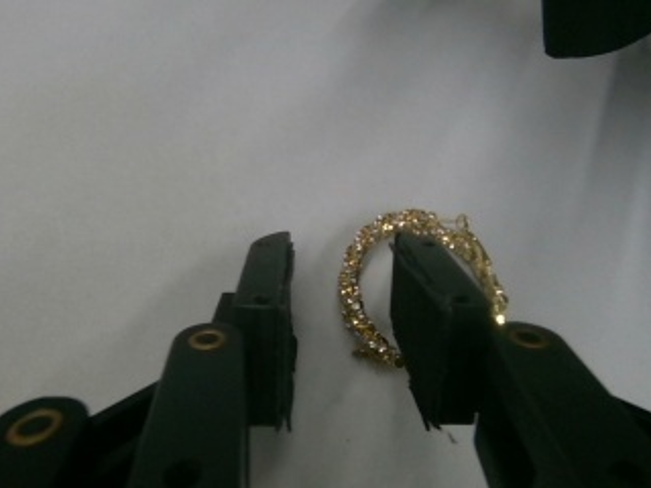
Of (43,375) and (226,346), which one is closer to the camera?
(226,346)

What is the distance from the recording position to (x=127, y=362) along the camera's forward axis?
99mm

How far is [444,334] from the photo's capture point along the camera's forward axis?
72mm

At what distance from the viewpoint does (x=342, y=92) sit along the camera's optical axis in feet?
0.485

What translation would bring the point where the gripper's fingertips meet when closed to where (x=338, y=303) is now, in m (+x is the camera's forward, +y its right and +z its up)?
(0.001, 0.001, -0.008)

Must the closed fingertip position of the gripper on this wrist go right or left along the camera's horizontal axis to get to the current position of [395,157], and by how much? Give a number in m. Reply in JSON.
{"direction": "right", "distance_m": 0.019}

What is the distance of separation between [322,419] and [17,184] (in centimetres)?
10.0

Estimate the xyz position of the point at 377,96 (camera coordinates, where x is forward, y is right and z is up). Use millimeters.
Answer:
(150, 17, 50)

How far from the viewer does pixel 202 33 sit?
0.149m

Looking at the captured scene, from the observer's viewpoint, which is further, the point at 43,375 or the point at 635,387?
the point at 635,387

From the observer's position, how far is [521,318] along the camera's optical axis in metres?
0.122

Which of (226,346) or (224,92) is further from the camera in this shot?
(224,92)

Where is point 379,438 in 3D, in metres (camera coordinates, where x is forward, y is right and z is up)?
(0.102, 0.012, -0.045)

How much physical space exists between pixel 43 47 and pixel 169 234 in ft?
0.263

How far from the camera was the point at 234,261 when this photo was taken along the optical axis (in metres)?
0.115

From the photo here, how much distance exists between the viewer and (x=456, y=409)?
7.5 cm

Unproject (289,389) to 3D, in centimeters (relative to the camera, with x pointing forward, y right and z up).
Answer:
(10.1, -0.8, -3.4)

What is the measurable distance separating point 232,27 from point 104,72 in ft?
0.153

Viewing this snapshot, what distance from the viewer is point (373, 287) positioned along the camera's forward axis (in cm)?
11.9

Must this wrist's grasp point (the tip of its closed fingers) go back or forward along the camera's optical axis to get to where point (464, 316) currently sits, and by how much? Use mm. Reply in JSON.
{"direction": "back", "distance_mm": 43}

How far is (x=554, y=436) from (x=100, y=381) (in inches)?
3.51

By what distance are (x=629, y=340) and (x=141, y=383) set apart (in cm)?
12.8

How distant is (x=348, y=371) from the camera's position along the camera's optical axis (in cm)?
10.8

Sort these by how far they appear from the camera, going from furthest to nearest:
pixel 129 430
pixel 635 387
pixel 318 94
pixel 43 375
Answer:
1. pixel 318 94
2. pixel 635 387
3. pixel 43 375
4. pixel 129 430

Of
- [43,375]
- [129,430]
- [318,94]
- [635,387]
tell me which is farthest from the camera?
[318,94]

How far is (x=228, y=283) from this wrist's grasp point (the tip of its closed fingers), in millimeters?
27
